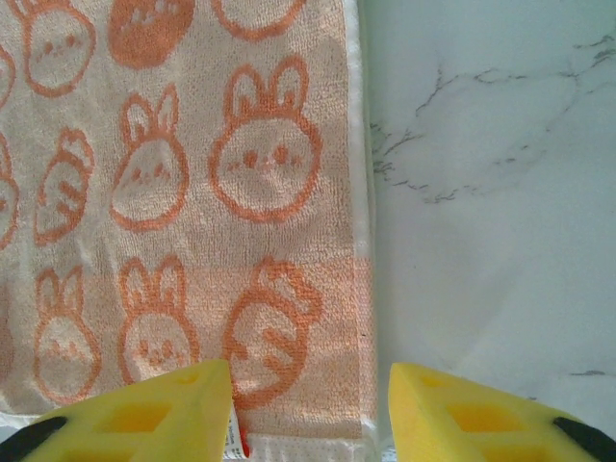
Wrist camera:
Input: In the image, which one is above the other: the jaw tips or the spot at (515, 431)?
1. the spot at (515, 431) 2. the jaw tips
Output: 2
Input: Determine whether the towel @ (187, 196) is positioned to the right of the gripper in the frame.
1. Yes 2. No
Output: 2
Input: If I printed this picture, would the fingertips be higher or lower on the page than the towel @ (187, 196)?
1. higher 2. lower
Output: 2
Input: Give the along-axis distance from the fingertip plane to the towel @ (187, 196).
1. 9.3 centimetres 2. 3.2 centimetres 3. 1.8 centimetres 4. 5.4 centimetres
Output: 1
